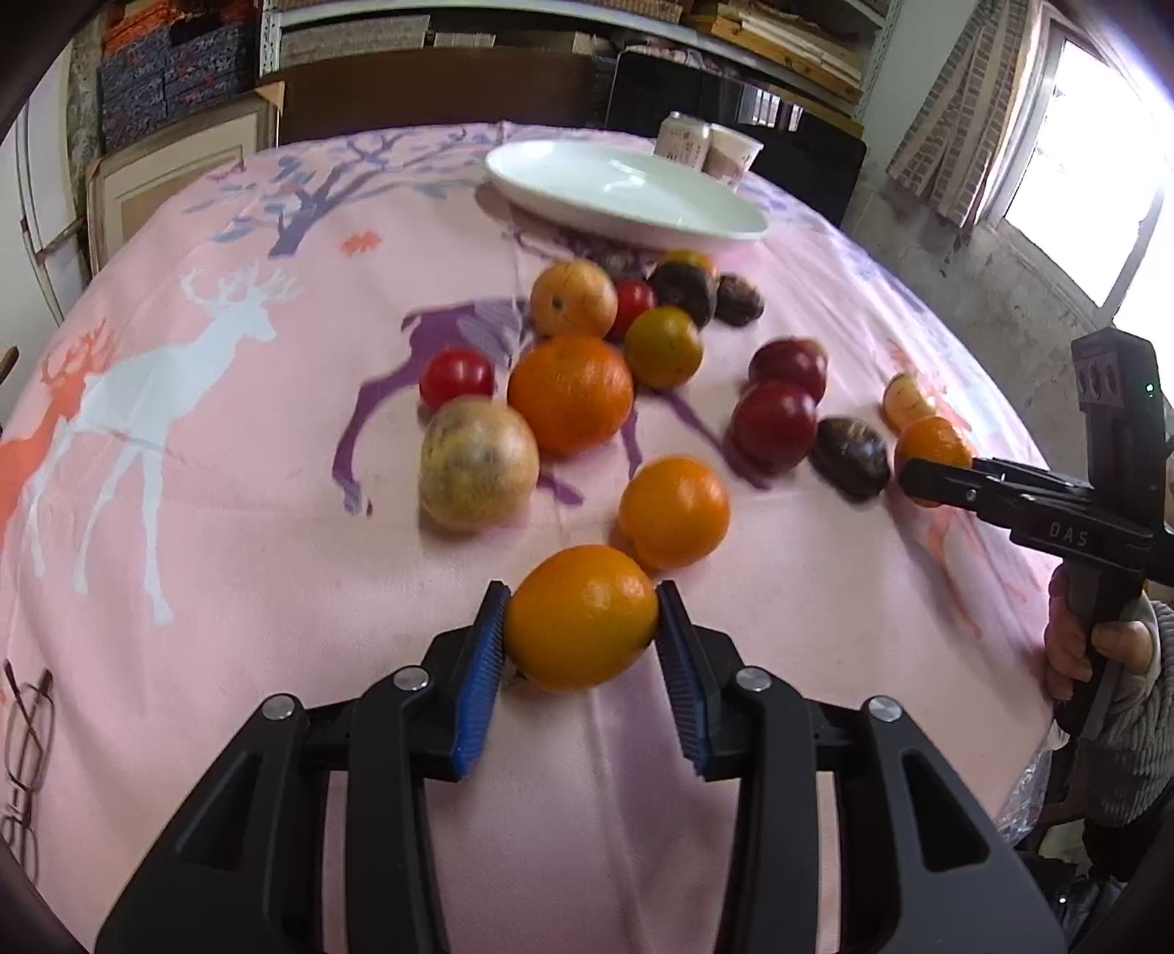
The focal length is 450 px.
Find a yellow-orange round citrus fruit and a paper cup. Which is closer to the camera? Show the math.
Yellow-orange round citrus fruit: at (580, 617), depth ≈ 10.3 cm
Paper cup: at (731, 153), depth ≈ 42.9 cm
Compare the depths: 10.3 < 42.9
Answer: yellow-orange round citrus fruit
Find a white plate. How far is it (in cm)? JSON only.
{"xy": [646, 200], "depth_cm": 37.1}
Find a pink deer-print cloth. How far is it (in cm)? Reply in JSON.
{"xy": [213, 538], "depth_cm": 11.9}
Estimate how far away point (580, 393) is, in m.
0.153
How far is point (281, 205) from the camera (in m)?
0.281
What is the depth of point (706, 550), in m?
0.140
